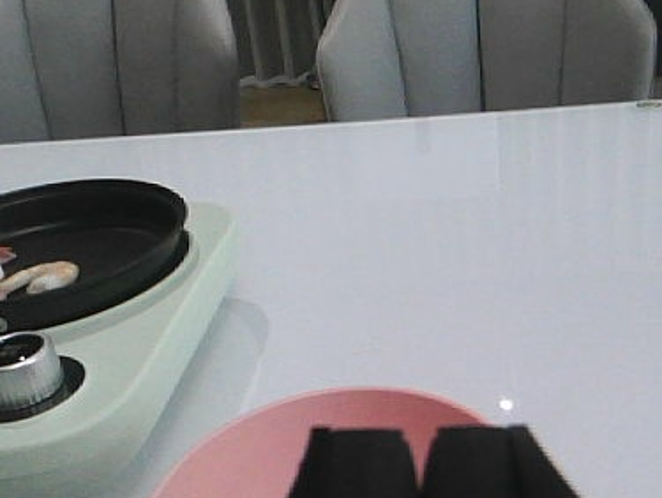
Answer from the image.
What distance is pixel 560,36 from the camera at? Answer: 124.4 centimeters
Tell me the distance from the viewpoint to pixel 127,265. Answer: 46.0 centimeters
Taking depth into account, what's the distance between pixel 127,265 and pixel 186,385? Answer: 7.6 centimeters
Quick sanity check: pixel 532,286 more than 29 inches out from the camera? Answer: no
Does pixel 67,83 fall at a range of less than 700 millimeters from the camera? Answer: no
